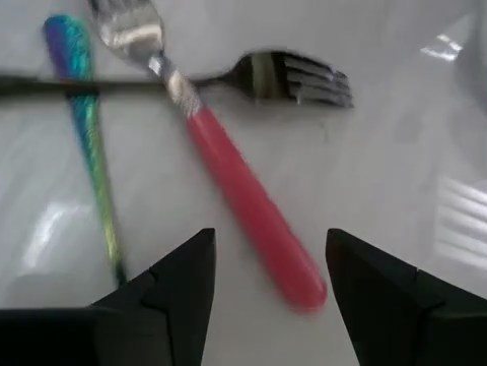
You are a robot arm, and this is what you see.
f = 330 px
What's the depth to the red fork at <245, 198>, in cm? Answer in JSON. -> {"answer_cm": 14.6}
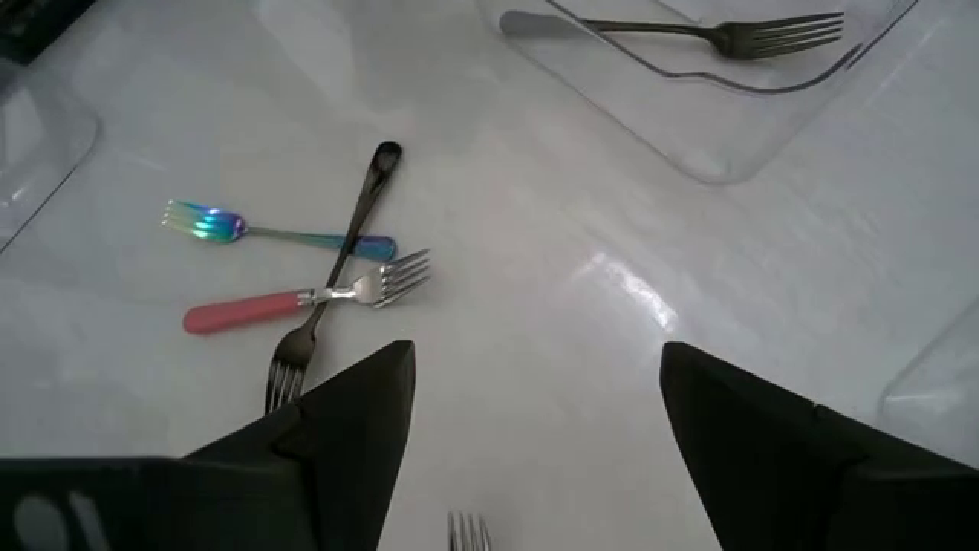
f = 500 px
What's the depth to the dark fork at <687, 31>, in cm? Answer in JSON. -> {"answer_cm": 32.1}
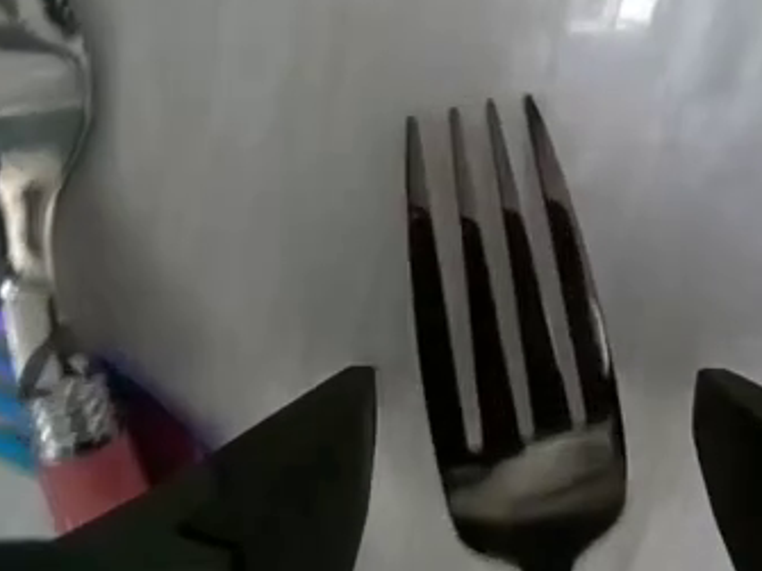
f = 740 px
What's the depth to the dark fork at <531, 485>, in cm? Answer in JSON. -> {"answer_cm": 9.7}
